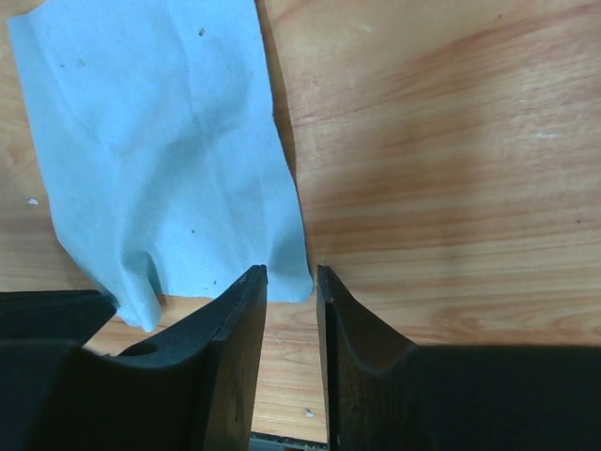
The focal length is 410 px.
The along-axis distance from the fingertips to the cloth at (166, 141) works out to 34 mm.
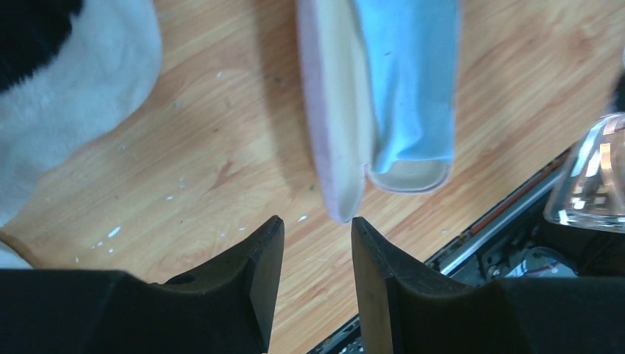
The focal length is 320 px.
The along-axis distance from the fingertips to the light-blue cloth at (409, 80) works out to 112 mm.
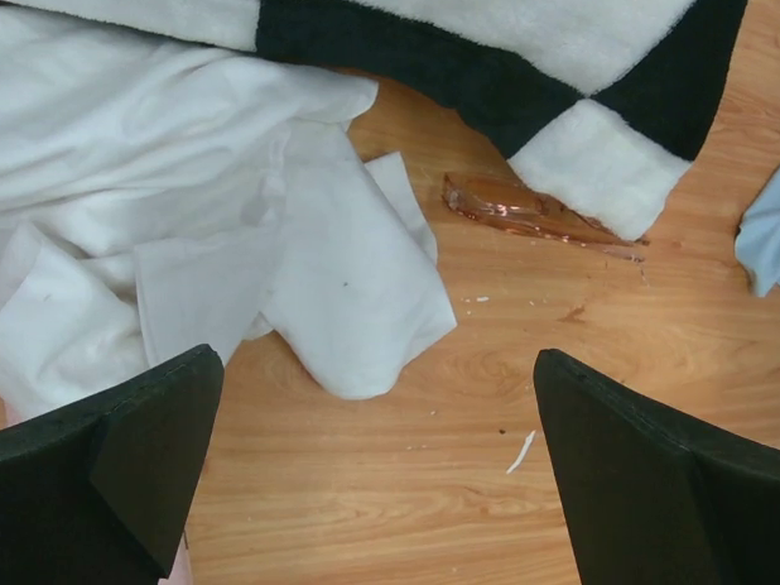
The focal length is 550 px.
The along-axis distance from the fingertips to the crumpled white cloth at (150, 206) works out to 97 mm.
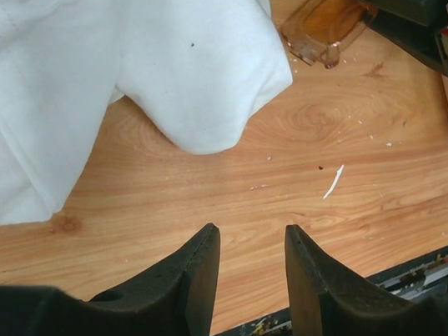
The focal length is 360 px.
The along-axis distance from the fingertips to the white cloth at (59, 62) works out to 49 mm.
